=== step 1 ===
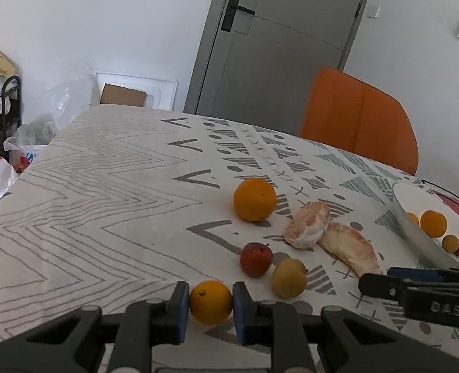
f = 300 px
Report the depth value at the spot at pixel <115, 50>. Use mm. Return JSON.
{"answer_mm": 1415}

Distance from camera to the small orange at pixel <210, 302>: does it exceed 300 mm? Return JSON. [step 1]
{"answer": false}

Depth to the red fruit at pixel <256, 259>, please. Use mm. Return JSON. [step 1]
{"answer_mm": 202}

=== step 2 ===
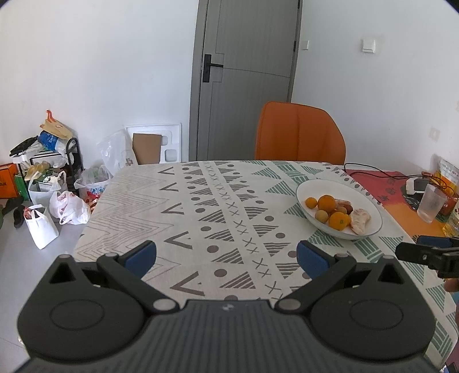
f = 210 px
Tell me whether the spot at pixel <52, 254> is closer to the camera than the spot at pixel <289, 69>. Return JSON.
{"answer": true}

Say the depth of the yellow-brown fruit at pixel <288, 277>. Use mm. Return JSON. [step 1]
{"answer_mm": 189}

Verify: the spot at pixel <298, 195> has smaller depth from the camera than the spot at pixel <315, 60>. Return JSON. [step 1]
{"answer": true}

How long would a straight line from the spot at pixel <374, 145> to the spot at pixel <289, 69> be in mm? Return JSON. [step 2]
{"answer_mm": 1089}

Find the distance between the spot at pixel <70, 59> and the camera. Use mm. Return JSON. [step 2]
{"answer_mm": 1109}

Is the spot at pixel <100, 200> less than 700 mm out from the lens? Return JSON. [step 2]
{"answer": true}

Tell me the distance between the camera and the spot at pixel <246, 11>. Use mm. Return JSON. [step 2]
{"answer_mm": 1263}

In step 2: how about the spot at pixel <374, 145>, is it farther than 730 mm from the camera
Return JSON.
{"answer": true}

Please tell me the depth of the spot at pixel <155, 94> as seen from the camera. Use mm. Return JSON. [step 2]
{"answer_mm": 1497}

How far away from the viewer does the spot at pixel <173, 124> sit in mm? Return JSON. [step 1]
{"answer_mm": 423}

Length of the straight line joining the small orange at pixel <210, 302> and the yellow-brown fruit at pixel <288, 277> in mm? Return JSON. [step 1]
{"answer_mm": 79}

